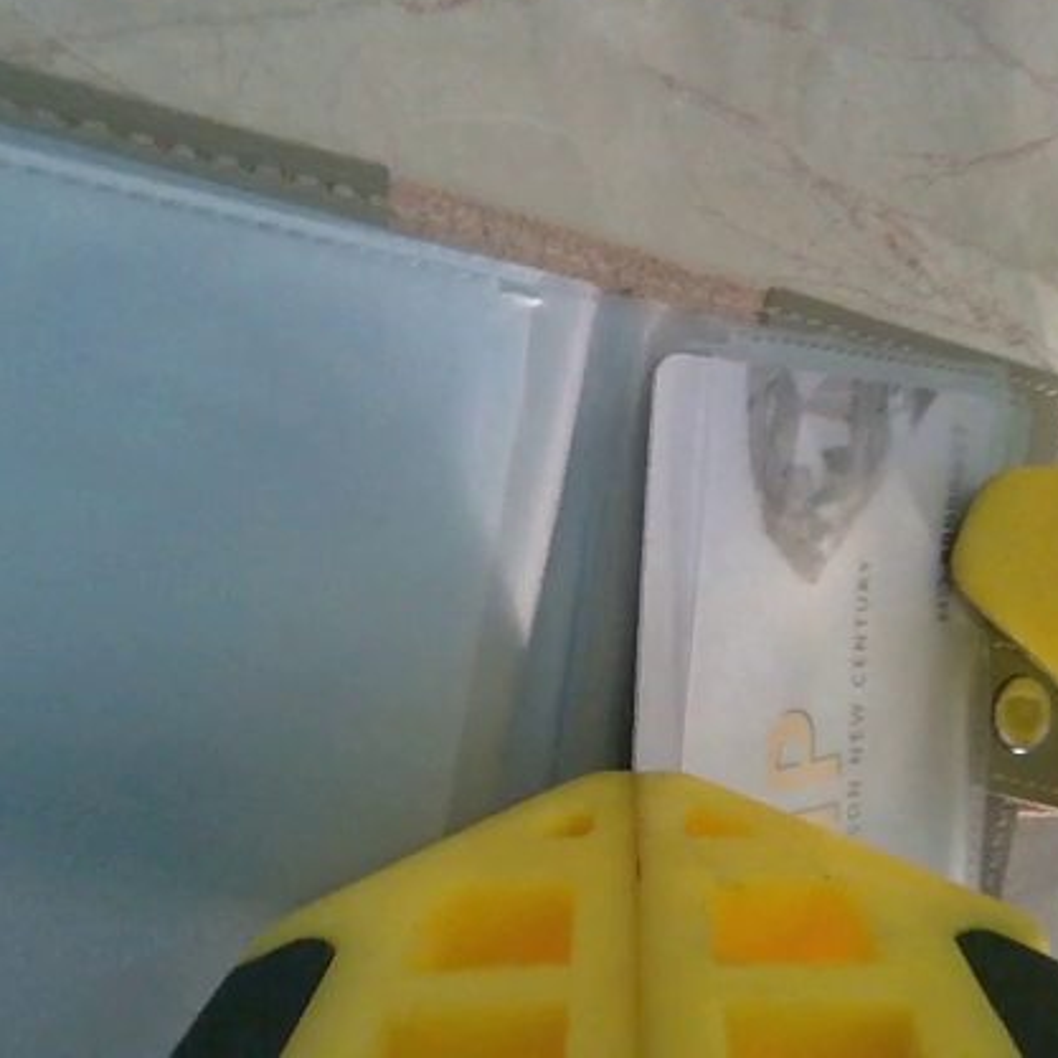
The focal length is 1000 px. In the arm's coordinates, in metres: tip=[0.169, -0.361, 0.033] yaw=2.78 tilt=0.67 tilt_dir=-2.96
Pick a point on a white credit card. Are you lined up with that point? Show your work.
White credit card: pixel (810, 663)
Spot straight below the gripper: (596, 798)
Error right in the picture ~ 0.025 m
Error up in the picture ~ 0.010 m
Picture right, in the arm's axes = (cos(yaw), sin(yaw)) = (cos(2.78), sin(2.78)) = (-0.935, 0.354)
Picture up, in the arm's axes = (-sin(yaw), cos(yaw)) = (-0.354, -0.935)
Move = error right * picture right + error up * picture up = 0.025 * (-0.935, 0.354) + 0.010 * (-0.354, -0.935) = (-0.027, -0.001) m
Target = tip + move = (0.169, -0.361) + (-0.027, -0.001) = (0.142, -0.362) m
Distance to move = sqrt((-0.027)**2 + (-0.001)**2) = 0.027 m
Lined up (within 0.02 m)? 0.027 >= 0.02, so no
